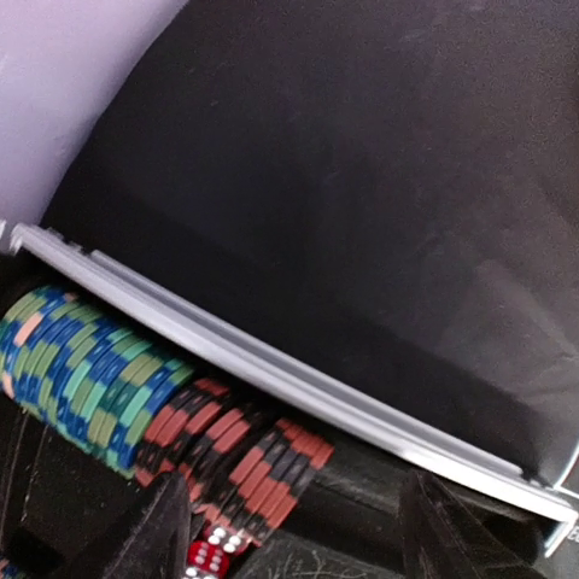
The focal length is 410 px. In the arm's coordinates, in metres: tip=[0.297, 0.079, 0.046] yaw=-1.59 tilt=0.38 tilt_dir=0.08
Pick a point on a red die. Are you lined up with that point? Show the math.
Red die: at (206, 560)
Spot straight below the gripper: (294, 490)
Gap right in the picture ~ -0.032 m
Gap up in the picture ~ -0.049 m
Picture right, in the arm's axes = (cos(yaw), sin(yaw)) = (cos(-1.59), sin(-1.59)) = (-0.019, -1.000)
Picture up, in the arm's axes = (-sin(yaw), cos(yaw)) = (1.000, -0.019)
Move = gap right * picture right + gap up * picture up = -0.032 * (-0.019, -1.000) + (-0.049) * (1.000, -0.019) = (-0.048, 0.033) m
Goal = tip + move = (0.297, 0.079) + (-0.048, 0.033) = (0.249, 0.112) m
Distance to move = sqrt((-0.048)**2 + 0.033**2) = 0.058 m
Lined up (within 0.02 m)? 0.058 >= 0.02, so no
